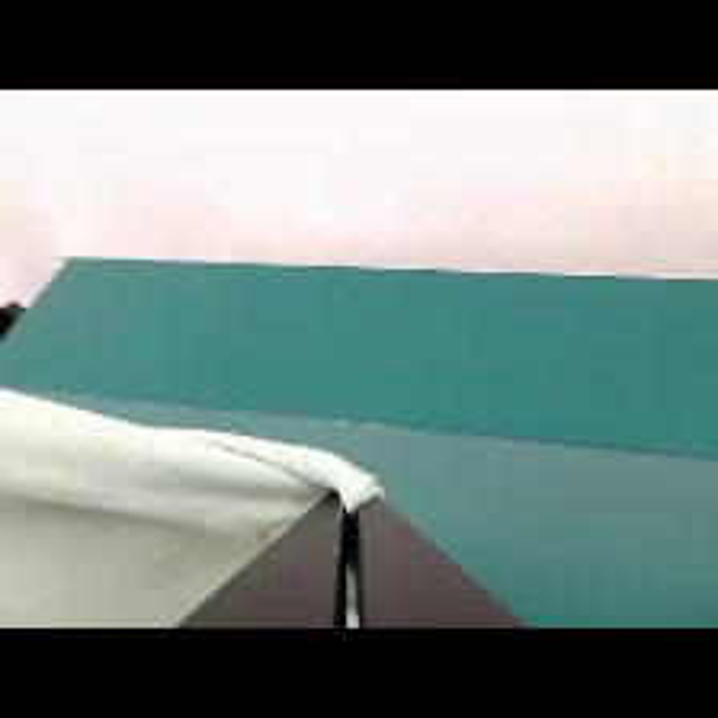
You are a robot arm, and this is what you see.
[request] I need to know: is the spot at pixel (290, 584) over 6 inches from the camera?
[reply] Nope
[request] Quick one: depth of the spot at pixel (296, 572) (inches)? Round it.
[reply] About 5 inches
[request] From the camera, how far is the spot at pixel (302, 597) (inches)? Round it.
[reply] About 4 inches
